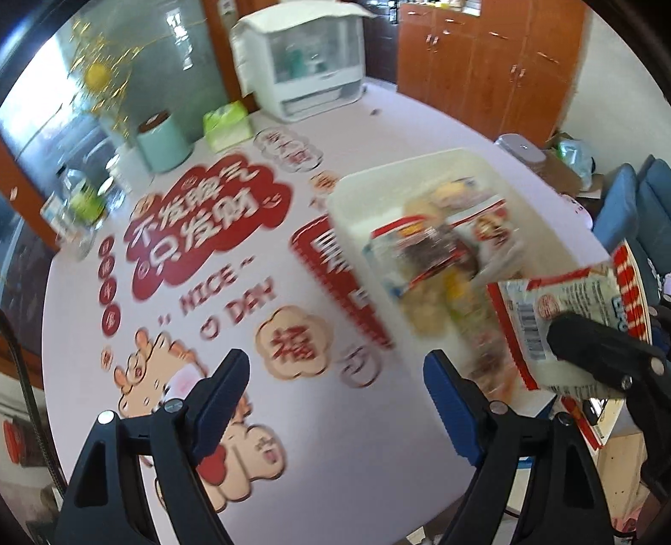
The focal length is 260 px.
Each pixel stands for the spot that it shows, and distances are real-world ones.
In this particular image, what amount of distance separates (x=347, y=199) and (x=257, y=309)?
175mm

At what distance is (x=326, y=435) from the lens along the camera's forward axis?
0.23 metres

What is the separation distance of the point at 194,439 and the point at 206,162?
57.8cm

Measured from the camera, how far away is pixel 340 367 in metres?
0.27

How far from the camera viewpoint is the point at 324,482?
20.5 centimetres

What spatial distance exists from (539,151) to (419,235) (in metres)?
1.39

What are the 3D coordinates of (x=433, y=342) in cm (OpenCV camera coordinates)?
(10.9, 7.7, 27.0)

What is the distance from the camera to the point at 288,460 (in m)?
0.22

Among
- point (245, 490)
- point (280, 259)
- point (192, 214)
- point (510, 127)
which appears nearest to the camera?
point (245, 490)

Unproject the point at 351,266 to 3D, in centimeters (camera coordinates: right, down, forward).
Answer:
(2.0, -0.7, 33.0)

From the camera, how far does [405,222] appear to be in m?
0.29

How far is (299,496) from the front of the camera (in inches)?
7.73

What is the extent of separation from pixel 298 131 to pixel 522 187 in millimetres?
483

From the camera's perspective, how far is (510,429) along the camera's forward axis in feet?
0.18

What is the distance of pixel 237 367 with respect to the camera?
0.324 feet

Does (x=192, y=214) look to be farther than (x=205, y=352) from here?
Yes

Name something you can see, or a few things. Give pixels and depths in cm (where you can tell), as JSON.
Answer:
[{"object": "bin", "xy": [356, 205], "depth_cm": 33.0}, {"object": "green tissue pack", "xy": [226, 124], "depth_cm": 46.7}, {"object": "teal canister", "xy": [162, 143], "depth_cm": 43.8}, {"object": "packet", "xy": [565, 307]}, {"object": "white appliance", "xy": [300, 60], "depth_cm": 42.2}, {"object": "round table", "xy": [317, 464], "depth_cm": 21.6}]

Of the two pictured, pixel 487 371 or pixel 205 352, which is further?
pixel 205 352
